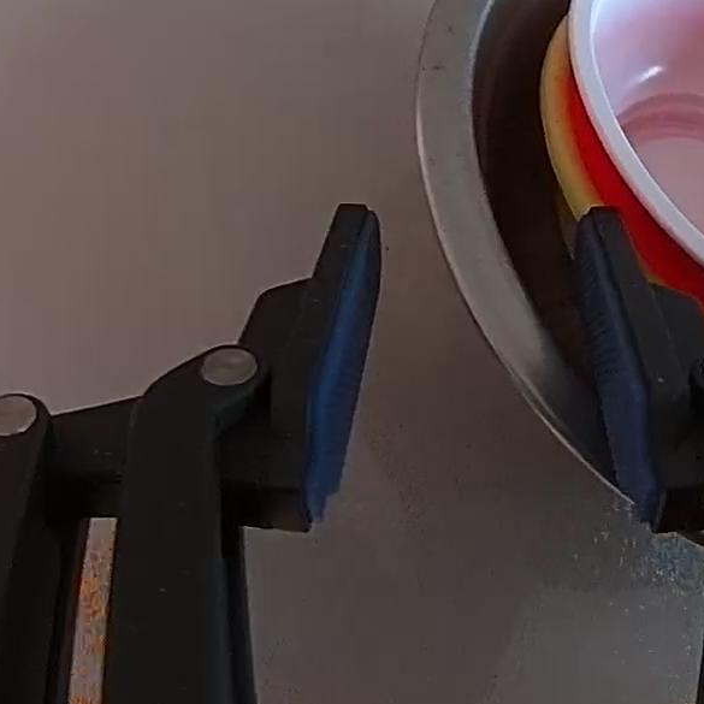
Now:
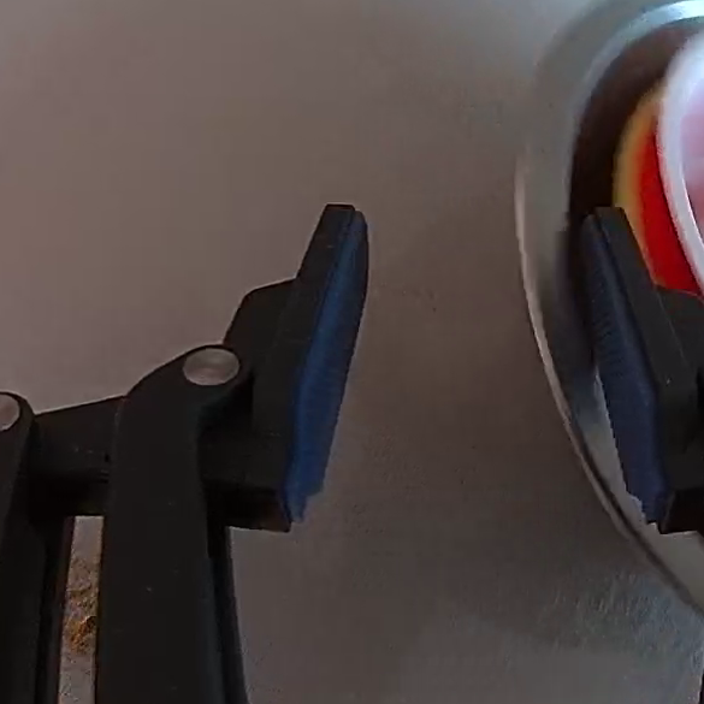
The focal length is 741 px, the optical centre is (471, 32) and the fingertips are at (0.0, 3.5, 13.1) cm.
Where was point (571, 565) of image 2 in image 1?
[575, 511]
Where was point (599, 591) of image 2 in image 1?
[602, 532]
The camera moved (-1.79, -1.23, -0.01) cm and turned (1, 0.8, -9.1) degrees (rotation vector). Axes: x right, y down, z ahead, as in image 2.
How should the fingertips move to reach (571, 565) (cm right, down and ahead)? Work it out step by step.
In image 1: (575, 511)
Lens distortion: too large to triangulate
Depth by eye: about 12.7 cm
Right of the camera: about 2.1 cm
Down from the camera: about 11.4 cm
Offset = (right, down, depth) - fingertips = (2.1, 11.4, 12.7) - (0.0, 3.5, 13.1) = (2.1, 7.9, -0.4) cm
Between the fingers? no
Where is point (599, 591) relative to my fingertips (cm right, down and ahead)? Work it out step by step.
In image 1: (602, 532)
Lens distortion: too large to triangulate
Depth by eye: about 12.4 cm
Right of the camera: about 2.8 cm
Down from the camera: about 12.0 cm
Offset = (right, down, depth) - fingertips = (2.8, 12.0, 12.4) - (0.0, 3.5, 13.1) = (2.8, 8.5, -0.7) cm
Between the fingers? no
